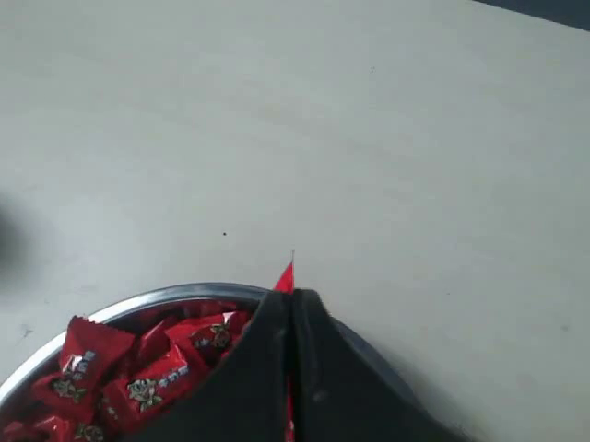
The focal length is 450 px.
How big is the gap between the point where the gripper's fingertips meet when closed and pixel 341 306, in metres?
0.140

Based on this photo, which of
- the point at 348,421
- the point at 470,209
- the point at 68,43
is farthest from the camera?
the point at 68,43

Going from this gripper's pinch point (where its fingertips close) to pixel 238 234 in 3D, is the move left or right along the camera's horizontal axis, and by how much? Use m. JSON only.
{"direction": "left", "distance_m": 0.034}

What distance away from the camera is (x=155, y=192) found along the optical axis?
29.8 cm

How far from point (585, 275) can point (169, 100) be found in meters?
0.289

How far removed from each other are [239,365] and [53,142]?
299 millimetres

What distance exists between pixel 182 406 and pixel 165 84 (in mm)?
309

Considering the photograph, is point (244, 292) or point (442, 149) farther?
point (442, 149)

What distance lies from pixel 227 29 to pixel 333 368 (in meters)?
0.334

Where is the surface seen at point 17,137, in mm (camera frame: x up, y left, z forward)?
(46, 197, 327)

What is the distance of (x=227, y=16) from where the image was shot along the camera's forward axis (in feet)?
1.216

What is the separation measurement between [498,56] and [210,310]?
0.877ft

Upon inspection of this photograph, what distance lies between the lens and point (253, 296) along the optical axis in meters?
0.223

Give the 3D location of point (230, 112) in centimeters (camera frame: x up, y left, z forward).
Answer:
(6.4, 4.5, 32.5)

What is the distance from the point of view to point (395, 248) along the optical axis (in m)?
0.269

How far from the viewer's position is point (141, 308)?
0.746ft

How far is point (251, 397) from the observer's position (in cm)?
7.0

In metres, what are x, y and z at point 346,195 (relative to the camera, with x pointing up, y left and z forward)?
(0.004, -0.033, 0.287)

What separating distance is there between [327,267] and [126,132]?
17.3 centimetres

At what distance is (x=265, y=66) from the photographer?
0.342 meters

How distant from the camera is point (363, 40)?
1.141ft

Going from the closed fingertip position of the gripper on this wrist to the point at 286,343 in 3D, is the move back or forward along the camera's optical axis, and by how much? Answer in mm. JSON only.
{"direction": "back", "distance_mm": 30}

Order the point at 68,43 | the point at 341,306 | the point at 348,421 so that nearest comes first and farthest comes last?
the point at 348,421, the point at 341,306, the point at 68,43

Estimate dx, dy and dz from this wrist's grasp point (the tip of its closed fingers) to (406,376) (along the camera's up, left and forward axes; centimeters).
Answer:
(-5.8, -5.9, 11.6)

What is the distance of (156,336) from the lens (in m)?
0.229

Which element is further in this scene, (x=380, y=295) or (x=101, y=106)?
(x=101, y=106)

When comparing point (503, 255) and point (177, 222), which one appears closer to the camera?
point (503, 255)
